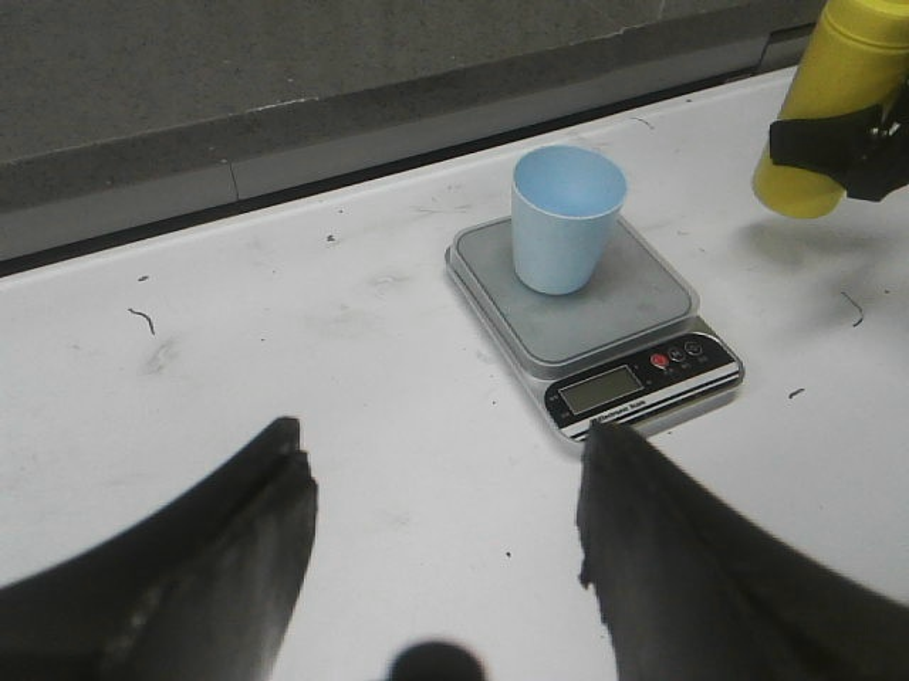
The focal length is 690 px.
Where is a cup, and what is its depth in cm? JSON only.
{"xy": [570, 190], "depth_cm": 48.1}
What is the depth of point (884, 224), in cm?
61.9
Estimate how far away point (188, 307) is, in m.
0.524
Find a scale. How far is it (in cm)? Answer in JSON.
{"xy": [622, 351], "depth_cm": 47.7}
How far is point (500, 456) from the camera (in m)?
0.446
